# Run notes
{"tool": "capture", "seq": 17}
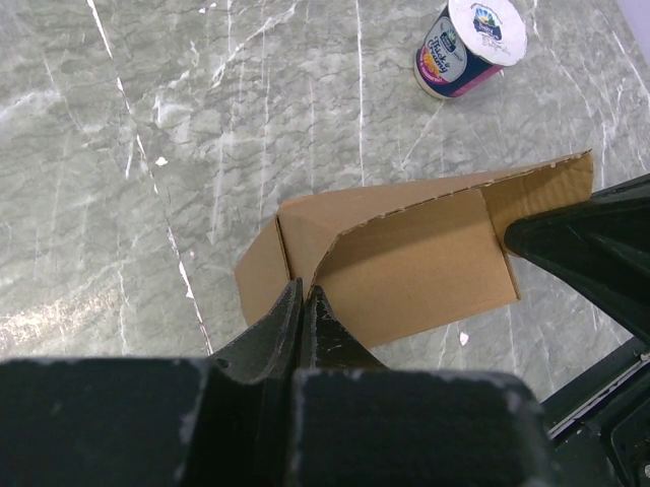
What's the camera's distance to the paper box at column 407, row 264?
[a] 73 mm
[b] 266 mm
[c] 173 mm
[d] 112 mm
c

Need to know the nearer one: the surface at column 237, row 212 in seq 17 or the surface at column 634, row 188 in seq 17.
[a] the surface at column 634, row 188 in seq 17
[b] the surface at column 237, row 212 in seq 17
a

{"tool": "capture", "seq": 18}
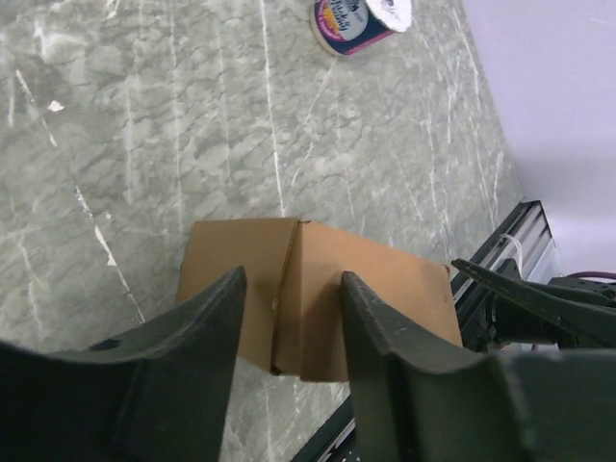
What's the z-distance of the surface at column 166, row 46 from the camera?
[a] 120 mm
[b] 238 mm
b

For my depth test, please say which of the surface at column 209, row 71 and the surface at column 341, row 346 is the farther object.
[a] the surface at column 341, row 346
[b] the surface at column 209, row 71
b

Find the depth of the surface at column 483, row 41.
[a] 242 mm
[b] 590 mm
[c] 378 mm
b

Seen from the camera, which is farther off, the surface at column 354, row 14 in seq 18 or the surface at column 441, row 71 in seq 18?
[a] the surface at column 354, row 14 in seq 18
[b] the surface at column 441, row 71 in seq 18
b

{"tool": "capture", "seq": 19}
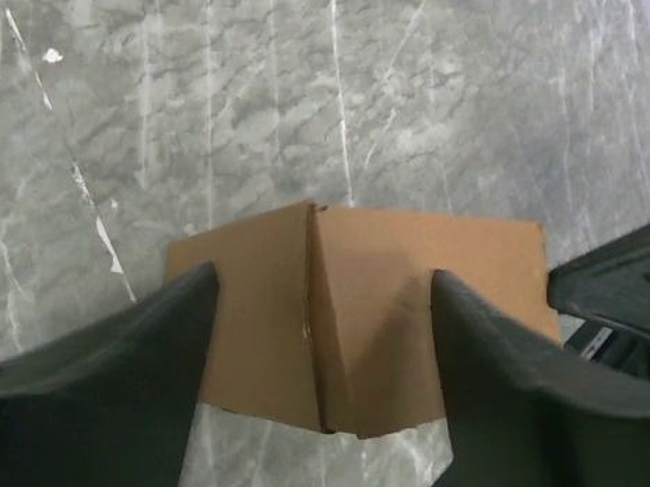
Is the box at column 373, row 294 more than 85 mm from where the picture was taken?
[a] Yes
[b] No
a

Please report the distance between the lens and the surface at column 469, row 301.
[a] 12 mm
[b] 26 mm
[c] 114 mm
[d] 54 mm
c

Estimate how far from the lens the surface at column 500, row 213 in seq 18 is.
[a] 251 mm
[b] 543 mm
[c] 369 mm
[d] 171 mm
b

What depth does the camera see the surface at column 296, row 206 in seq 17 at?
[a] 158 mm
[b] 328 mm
a

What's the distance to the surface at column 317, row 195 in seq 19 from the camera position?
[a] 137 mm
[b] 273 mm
b

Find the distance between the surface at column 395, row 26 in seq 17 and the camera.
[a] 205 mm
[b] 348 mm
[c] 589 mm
b

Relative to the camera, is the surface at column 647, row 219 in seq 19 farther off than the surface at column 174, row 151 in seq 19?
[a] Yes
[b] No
a

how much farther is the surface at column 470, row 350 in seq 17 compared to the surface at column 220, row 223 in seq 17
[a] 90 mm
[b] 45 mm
b

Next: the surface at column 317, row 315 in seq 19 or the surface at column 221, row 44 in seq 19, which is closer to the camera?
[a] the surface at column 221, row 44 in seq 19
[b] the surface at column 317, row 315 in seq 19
b

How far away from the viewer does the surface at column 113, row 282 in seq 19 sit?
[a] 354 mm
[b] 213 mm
b

